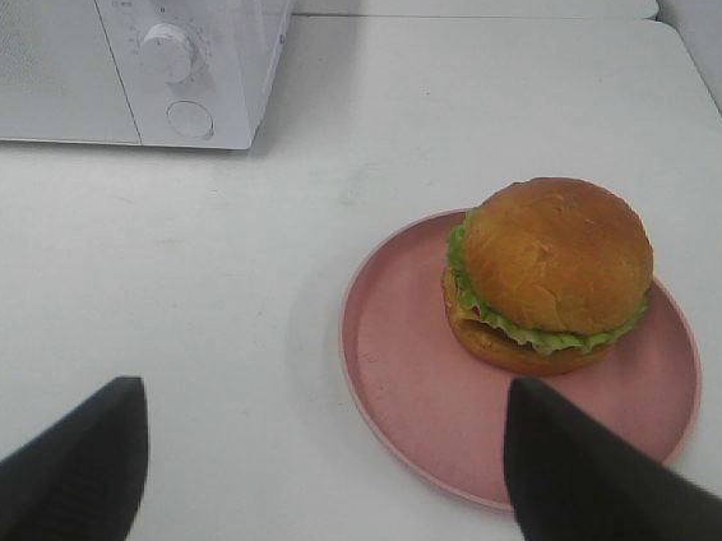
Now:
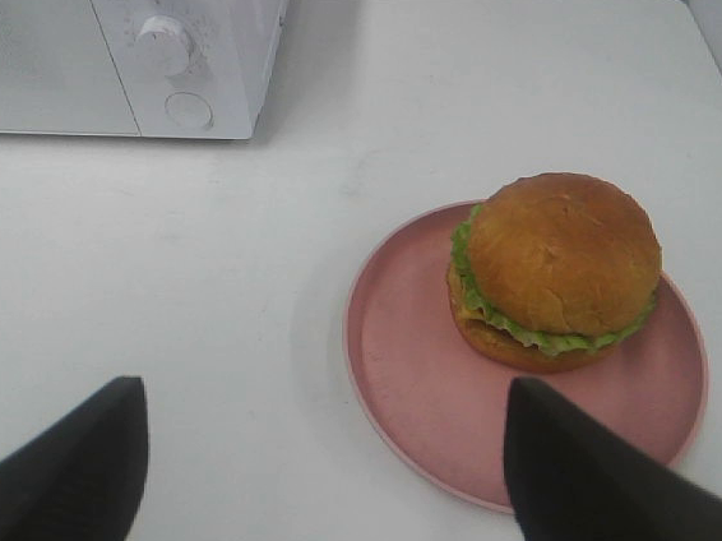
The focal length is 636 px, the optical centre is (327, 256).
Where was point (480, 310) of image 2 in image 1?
[475, 310]
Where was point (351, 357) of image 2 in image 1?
[346, 357]
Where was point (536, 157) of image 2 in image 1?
[530, 171]
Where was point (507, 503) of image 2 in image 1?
[506, 501]
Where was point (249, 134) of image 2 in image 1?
[248, 144]
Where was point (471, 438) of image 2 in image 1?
[465, 439]
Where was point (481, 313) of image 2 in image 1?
[476, 312]
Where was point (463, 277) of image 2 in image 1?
[458, 277]
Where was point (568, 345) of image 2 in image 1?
[561, 343]
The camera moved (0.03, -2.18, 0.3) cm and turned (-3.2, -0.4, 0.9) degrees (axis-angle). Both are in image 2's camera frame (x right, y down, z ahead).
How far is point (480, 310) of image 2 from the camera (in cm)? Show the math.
Match in image 1: (475, 310)
Lens distortion: small
Without the rotation = (475, 310) rotated by (3.2, 0.4, -0.9) degrees = (480, 272)
Parallax in y = 272 - 310 = -38 px
Pixels from centre = 272 - 256 = 16 px
Depth = (focal length × move down - pixels from centre × move ahead) / parallax = (636 × (-2.18) - 16 × 0.3) / (-38) = (-1386.48 - 4.8) / (-38) = -1391.28 / (-38) = 36.6 cm
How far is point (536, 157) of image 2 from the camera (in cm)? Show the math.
Match in image 1: (530, 171)
Lens distortion: small
Without the rotation = (530, 171) rotated by (3.2, 0.4, -0.9) degrees = (535, 131)
Parallax in y = 131 - 157 = -26 px
Pixels from centre = 131 - 256 = -125 px
Depth = (focal length × move down - pixels from centre × move ahead) / parallax = (636 × (-2.18) - (-125) × 0.3) / (-26) = (-1386.48 - (-37.5)) / (-26) = -1348.98 / (-26) = 51.9 cm
